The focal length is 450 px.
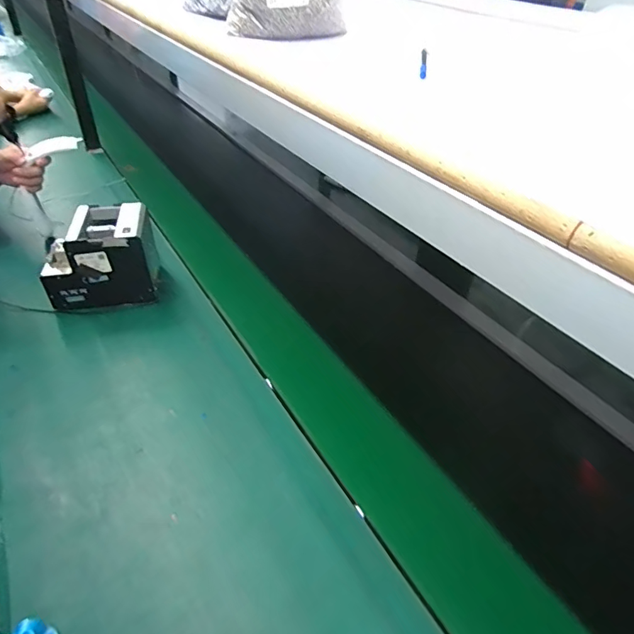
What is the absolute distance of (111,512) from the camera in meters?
0.564

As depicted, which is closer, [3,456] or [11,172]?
[3,456]

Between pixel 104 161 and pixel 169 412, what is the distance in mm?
1118

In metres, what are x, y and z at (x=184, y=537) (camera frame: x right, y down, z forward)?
(-0.158, 0.264, 0.535)

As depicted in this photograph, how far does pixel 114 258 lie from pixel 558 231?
0.755 metres

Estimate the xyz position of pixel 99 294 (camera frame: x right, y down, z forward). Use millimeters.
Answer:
(-409, -42, 841)

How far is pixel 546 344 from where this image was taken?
141.4cm

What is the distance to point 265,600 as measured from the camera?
49.6cm

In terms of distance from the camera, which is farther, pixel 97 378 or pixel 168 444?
pixel 97 378

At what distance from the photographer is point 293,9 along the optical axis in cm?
53.4

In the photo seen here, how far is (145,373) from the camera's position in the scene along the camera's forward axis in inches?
30.02

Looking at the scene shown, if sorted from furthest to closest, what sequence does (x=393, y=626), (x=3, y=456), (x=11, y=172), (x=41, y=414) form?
1. (x=11, y=172)
2. (x=41, y=414)
3. (x=3, y=456)
4. (x=393, y=626)

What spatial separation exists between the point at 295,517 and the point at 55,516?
0.300 m

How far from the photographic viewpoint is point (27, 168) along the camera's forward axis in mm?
920

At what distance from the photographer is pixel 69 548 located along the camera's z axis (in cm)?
52.6

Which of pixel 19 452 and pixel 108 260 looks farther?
pixel 108 260

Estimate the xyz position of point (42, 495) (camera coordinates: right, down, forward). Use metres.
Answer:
(-0.358, 0.233, 0.584)

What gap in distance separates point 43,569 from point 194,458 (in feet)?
0.662

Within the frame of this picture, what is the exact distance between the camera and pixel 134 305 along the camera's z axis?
0.867 meters

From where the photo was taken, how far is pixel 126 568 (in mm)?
507

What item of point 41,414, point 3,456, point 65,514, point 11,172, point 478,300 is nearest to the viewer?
point 65,514

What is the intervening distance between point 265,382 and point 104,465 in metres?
0.262

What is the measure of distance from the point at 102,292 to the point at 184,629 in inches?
23.24
